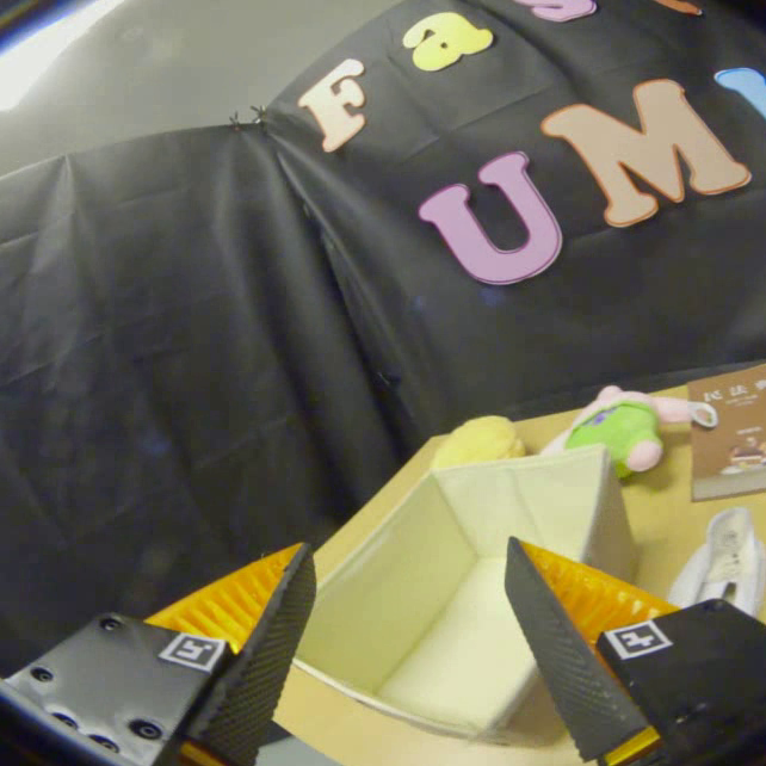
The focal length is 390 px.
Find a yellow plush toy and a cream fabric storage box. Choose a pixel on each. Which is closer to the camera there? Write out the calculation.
Yellow plush toy: at (477, 439), depth ~ 62.0 cm
Cream fabric storage box: at (556, 495), depth ~ 32.4 cm
Depths: 32.4 < 62.0
Closer to the camera: cream fabric storage box
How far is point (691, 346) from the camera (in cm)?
67.1
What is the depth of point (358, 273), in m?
1.040
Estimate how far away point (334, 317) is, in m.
1.038
